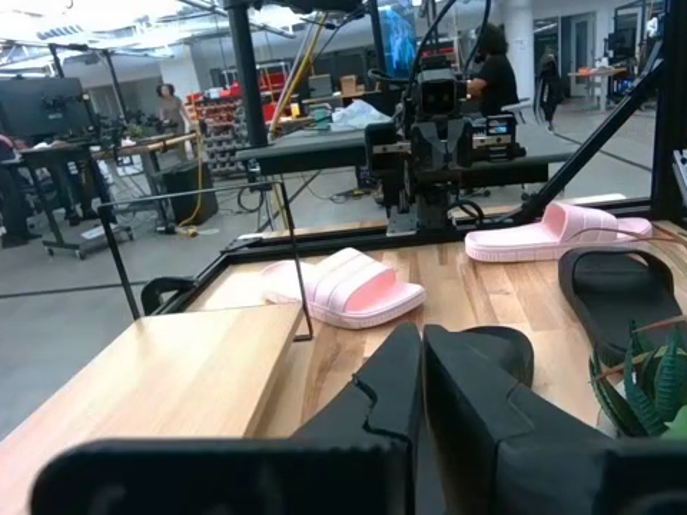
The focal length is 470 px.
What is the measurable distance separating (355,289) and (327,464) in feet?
1.613

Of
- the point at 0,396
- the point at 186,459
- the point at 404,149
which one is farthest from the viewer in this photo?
the point at 0,396

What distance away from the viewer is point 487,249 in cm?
63.9

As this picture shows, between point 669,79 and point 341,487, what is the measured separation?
2.650 feet

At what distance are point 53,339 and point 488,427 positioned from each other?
2.810 meters

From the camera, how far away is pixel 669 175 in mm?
673

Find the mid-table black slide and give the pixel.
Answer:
(497, 351)

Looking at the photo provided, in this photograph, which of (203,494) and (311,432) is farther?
(311,432)

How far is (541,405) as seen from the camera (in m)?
0.065

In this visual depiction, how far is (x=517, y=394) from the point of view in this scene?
0.068m

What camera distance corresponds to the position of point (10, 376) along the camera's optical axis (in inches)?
85.80

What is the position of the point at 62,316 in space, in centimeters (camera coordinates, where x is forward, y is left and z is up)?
(265.2, 154.1, -32.8)

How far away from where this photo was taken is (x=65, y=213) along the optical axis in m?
3.943

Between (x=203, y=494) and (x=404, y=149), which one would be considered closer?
(x=203, y=494)

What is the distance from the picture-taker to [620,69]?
4035 millimetres

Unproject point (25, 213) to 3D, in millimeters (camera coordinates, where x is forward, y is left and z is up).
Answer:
(4032, 2636, 362)

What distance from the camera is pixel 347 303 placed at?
51.4cm

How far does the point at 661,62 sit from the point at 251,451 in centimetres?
81.4
